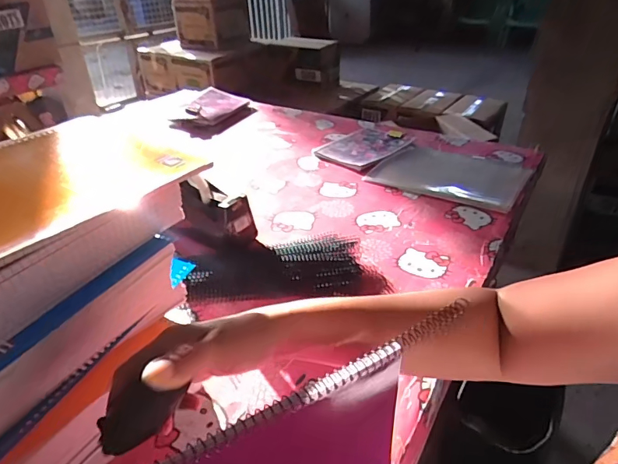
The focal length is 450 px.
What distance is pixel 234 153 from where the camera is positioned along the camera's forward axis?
3.697ft

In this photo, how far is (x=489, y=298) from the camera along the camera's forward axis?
0.39 m

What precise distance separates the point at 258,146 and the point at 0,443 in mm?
950

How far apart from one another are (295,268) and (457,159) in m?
0.58

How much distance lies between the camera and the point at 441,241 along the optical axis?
78.4cm

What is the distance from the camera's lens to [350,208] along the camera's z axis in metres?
0.88

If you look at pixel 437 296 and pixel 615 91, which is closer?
pixel 437 296

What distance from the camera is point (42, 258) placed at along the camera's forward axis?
30.8cm

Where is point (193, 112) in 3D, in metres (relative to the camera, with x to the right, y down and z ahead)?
(-0.342, -0.353, 1.321)

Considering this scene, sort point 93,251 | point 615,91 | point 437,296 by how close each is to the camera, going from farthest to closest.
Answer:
point 615,91
point 437,296
point 93,251

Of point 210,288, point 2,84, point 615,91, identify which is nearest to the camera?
point 210,288

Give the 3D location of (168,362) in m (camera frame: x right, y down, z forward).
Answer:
(-0.081, 0.075, 0.257)

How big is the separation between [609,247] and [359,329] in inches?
86.41

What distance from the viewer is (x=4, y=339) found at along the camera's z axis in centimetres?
30.0

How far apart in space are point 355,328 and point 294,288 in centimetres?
33.2

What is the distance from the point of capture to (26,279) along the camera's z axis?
300 millimetres

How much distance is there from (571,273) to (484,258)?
400 millimetres

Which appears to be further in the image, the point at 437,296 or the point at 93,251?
the point at 437,296

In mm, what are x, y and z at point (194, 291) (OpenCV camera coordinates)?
(-168, 87, 654)

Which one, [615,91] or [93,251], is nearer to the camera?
[93,251]

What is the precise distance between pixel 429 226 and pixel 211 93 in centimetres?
93.1

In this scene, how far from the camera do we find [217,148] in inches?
45.69

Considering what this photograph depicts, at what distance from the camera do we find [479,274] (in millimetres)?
706
